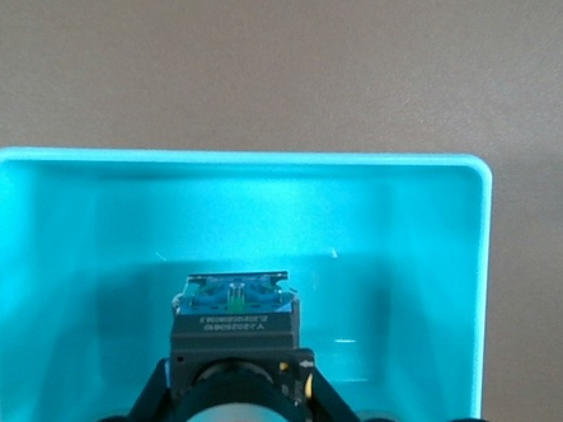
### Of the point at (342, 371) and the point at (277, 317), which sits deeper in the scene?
point at (342, 371)

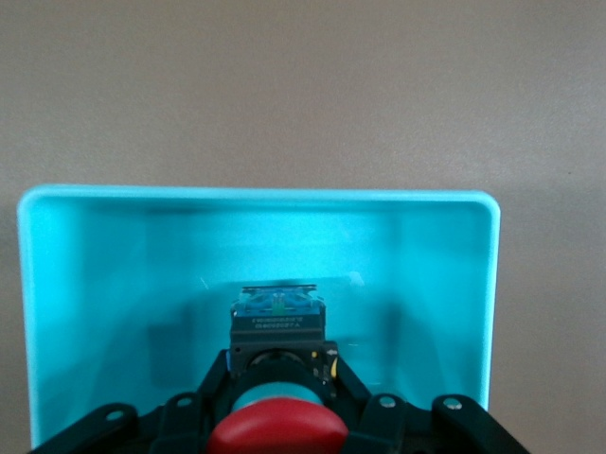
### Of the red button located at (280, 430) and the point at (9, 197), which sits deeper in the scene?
point at (9, 197)

